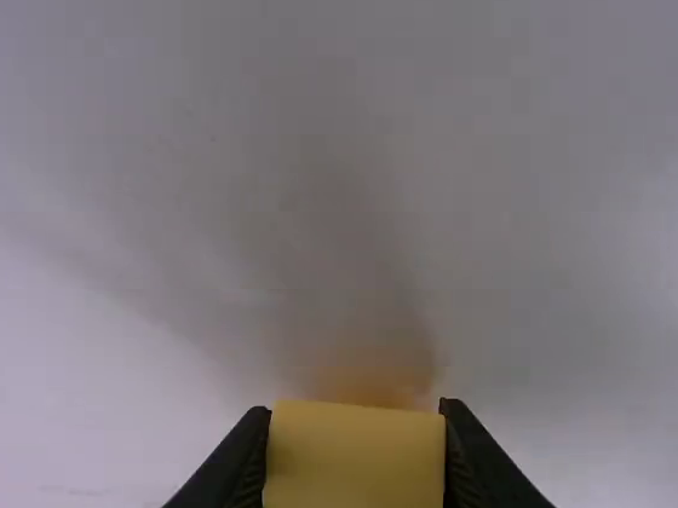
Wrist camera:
Question: In three-dimensional space, how far apart are the surface at 16,417 and the block located at 356,474?
A. 115 mm
B. 13 mm
C. 26 mm
D. 55 mm
Answer: A

Question: In three-dimensional space, how far apart are the surface at 199,84 and the surface at 12,405?
A. 121 mm
B. 262 mm
Answer: A

Question: In three-dimensional space, how far apart are the surface at 188,78 and the surface at 618,386?
A. 95 mm
B. 66 mm
Answer: A

Question: In three-dimensional space, how far apart are the surface at 193,462 and the surface at 35,292?
A. 68 mm
B. 18 mm
C. 35 mm
Answer: A

Question: please estimate depth for the block located at 356,474
A. 44 mm
B. 13 mm
C. 81 mm
D. 24 mm
Answer: C

Question: between the surface at 188,78 and the surface at 193,462 which is further from camera
A. the surface at 193,462
B. the surface at 188,78
Answer: A

Question: Report the depth value at the surface at 199,84.
A. 69 mm
B. 103 mm
Answer: A

Question: What is the depth value of the surface at 35,292?
A. 65 mm
B. 104 mm
C. 41 mm
D. 167 mm
Answer: B

